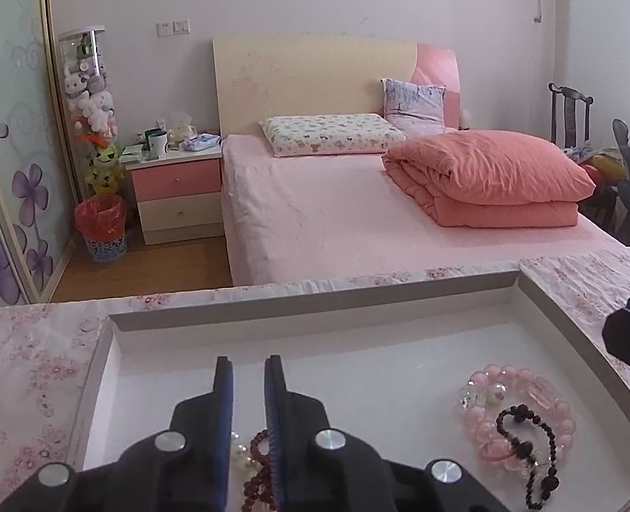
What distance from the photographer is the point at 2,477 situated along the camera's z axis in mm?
131

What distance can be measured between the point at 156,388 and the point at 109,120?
6.138ft

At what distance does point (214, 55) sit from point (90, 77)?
2.111 ft

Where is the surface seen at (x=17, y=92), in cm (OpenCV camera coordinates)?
(-124.1, -75.3, 114.8)

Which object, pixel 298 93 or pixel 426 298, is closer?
pixel 426 298

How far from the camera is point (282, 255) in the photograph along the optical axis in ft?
3.163

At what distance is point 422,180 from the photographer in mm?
1281

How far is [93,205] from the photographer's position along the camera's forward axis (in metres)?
1.656

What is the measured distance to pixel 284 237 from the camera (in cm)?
103.4

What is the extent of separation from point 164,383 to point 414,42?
2.336 meters

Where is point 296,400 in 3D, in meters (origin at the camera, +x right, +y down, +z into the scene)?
(-0.004, 0.037, 0.093)

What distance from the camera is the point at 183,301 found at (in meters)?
0.241

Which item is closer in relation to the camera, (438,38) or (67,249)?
(67,249)

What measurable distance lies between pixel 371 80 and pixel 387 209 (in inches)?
45.04

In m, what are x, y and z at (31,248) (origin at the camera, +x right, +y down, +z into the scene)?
(-1.188, -0.046, 1.272)

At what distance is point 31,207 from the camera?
51.33 inches

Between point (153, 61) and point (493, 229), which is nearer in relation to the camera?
point (493, 229)

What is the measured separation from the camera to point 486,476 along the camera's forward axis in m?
0.167

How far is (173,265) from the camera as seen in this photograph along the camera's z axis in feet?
5.465

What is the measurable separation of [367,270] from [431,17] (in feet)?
6.390

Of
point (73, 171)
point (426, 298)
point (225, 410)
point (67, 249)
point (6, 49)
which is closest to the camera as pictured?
point (225, 410)

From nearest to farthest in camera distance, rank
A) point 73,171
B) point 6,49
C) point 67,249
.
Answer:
1. point 6,49
2. point 67,249
3. point 73,171

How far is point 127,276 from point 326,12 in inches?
69.37
